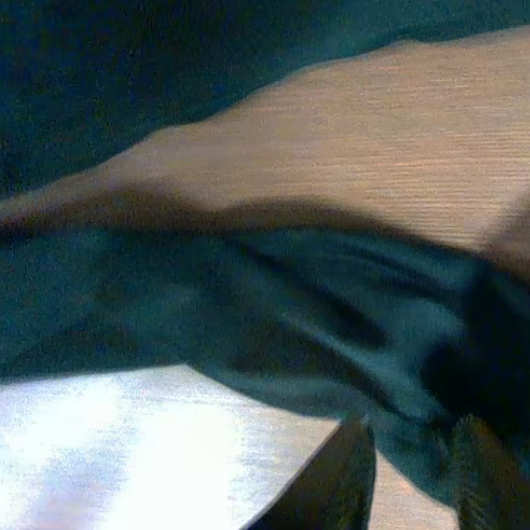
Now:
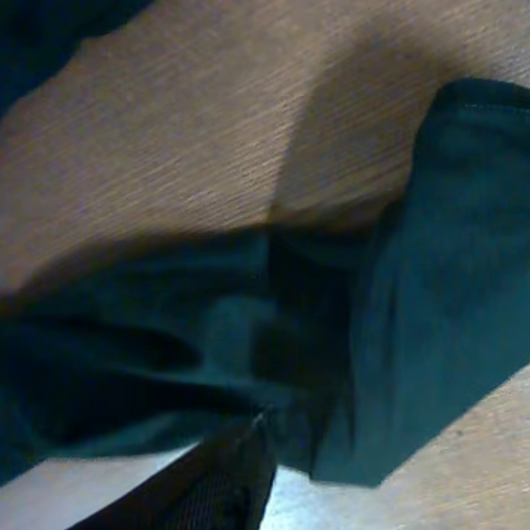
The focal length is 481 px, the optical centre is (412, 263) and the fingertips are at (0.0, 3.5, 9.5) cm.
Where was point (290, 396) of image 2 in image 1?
[431, 410]
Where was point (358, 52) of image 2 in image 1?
out of view
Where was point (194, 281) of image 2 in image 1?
[395, 273]
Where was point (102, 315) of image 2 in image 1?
[299, 267]
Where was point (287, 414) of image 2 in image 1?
[424, 426]
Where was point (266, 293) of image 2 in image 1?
[457, 312]
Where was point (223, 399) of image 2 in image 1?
[378, 388]
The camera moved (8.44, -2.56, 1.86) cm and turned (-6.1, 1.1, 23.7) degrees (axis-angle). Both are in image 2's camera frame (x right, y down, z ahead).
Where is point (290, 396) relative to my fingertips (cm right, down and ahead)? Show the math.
Same point in image 1: (431, 410)
Lens distortion: small
Without the rotation = (431, 410) rotated by (6.1, -1.1, -23.7) degrees = (467, 339)
Shift in x = 467 - 290 = 177 px
Pixels from centre = 467 - 412 = 55 px
Depth = (focal length * move right - pixels from centre * move ahead) / shift = (481 * 8.44 - 55 * 1.86) / 177 = (4059.64 - 102.3) / 177 = 3957.34 / 177 = 22.4 cm
Right of the camera = (x - centre x) * depth / focal length = (290 - 412) * 22.4 / 481 = -5.7 cm
Down from the camera = (y - centre y) * depth / focal length = (396 - 263) * 22.4 / 481 = 6.2 cm
From the fingertips = (right, down, depth) - fingertips = (-5.7, 6.2, 22.4) - (0.0, 3.5, 9.5) = (-5.7, 2.7, 12.9) cm
If I closed now, would that point be between the fingertips? no
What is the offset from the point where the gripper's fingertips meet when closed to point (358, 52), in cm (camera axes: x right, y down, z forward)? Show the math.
Same point in image 1: out of view, so can't triangulate
Depth ~ 20.6 cm
Right of the camera = (x - centre x) * depth / focal length = (358 - 412) * 20.6 / 481 = -2.3 cm
Down from the camera = (y - centre y) * depth / focal length = (52 - 263) * 20.6 / 481 = -9.0 cm
From the fingertips = (right, down, depth) - fingertips = (-2.3, -9.0, 20.6) - (0.0, 3.5, 9.5) = (-2.3, -12.5, 11.1) cm
If I closed now, would that point be between the fingertips? no
